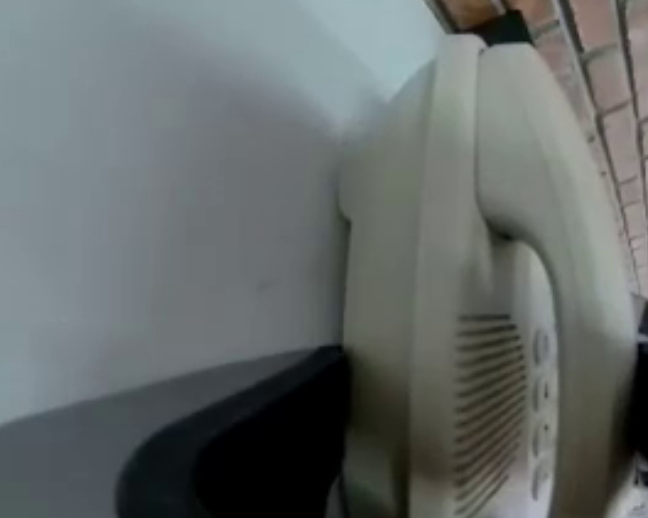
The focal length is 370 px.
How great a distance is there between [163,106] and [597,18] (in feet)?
1.332

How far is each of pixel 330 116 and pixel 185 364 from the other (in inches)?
4.48

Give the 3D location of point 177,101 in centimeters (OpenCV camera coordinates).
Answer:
(-4.7, -4.5, 11.5)

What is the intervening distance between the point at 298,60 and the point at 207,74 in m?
0.049

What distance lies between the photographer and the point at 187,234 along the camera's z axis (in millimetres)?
111

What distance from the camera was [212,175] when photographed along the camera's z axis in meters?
0.119

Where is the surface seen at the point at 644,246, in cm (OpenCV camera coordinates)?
(93.0, 1.3, 83.8)

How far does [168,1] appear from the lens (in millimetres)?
116

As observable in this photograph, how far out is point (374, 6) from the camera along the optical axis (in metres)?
0.212

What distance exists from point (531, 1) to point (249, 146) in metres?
0.327

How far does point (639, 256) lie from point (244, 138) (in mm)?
1273

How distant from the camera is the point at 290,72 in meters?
0.153

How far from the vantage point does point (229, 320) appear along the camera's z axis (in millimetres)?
115

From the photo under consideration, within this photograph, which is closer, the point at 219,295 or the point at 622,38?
the point at 219,295

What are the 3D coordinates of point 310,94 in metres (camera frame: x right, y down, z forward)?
(-0.009, -0.070, 0.158)

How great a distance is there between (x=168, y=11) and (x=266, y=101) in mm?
47

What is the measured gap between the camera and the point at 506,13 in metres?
0.281

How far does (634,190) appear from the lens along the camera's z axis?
558mm

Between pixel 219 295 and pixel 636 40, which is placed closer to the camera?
pixel 219 295

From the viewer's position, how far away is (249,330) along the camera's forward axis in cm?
11.8
